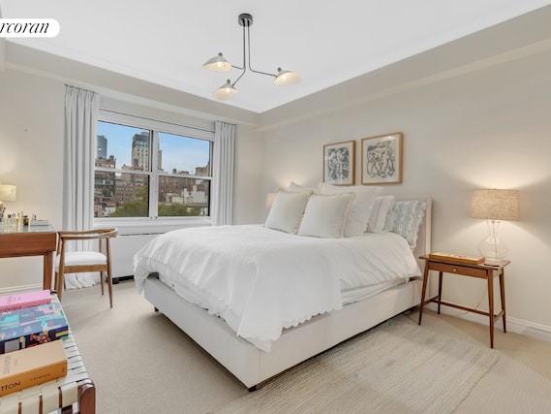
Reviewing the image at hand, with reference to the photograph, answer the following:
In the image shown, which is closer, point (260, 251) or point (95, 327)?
point (260, 251)

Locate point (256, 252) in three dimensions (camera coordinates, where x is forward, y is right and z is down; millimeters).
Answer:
(1809, -123, 284)

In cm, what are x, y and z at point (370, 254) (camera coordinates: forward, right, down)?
(239, 76, 38)

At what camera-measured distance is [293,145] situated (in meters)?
4.70

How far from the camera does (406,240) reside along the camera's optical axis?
9.57 ft

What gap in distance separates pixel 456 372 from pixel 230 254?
1647 millimetres

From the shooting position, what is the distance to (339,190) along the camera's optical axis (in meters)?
3.16

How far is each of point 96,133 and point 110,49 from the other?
100 cm

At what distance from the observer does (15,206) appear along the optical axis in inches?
119

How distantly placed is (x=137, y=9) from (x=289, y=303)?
276 centimetres

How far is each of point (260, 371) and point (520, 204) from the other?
2.53 metres

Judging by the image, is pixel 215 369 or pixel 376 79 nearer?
pixel 215 369

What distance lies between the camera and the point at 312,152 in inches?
173

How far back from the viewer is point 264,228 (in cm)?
321

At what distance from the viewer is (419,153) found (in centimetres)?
321

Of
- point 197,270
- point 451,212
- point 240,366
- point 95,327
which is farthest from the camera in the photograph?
point 451,212

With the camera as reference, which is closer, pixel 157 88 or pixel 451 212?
pixel 451 212

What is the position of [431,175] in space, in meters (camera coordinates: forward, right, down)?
(3.12, 1.63, -0.32)

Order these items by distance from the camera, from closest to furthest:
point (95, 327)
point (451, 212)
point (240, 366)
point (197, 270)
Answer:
point (240, 366) < point (197, 270) < point (95, 327) < point (451, 212)

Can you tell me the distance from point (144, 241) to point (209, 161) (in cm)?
173

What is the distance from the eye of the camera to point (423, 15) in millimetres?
2639

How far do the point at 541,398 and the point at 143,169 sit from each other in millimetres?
4603

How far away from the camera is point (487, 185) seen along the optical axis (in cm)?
274
